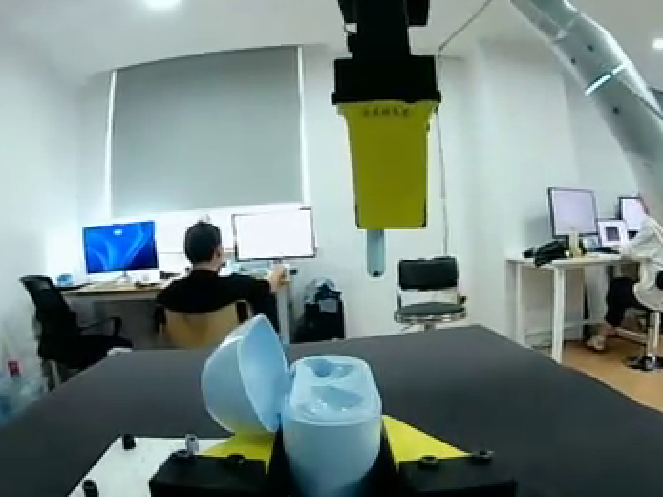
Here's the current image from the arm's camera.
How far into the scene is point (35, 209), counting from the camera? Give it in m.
2.23
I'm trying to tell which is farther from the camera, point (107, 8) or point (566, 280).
point (566, 280)
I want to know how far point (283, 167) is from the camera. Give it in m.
2.89
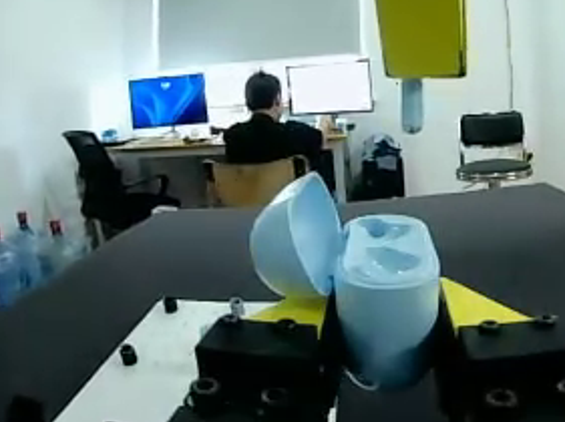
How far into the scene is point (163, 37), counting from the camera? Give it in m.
2.96
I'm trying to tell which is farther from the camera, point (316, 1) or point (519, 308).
point (316, 1)
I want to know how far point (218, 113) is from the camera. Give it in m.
2.98
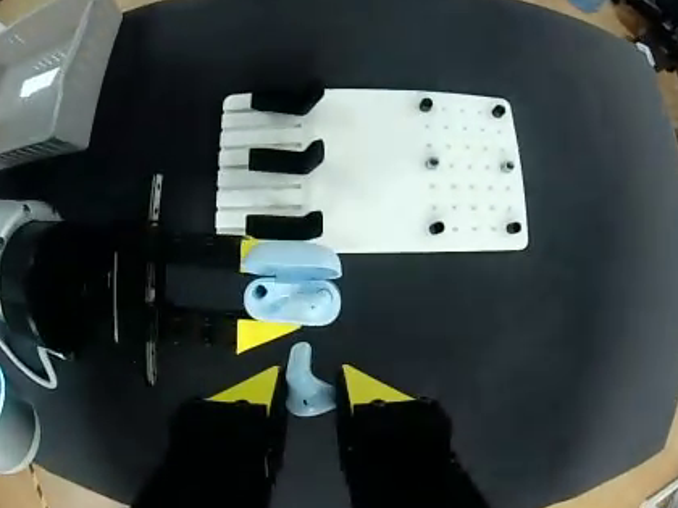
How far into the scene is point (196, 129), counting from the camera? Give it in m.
0.31
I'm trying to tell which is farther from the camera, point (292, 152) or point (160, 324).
point (292, 152)
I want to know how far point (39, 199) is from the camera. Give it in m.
0.31
